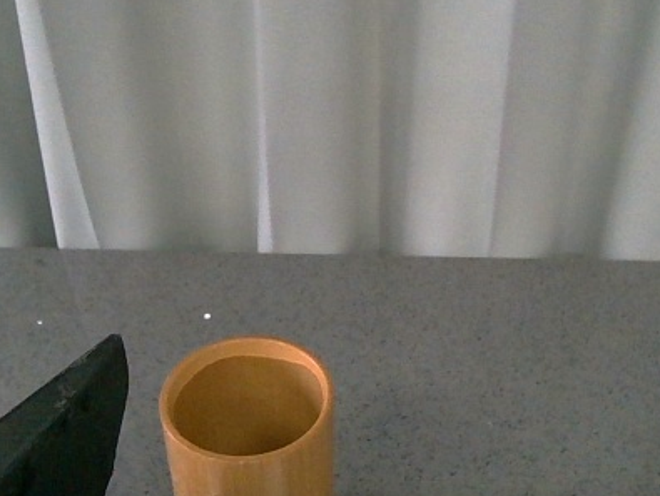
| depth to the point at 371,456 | 448 mm |
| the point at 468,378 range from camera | 508 mm |
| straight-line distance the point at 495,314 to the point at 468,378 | 84 mm |
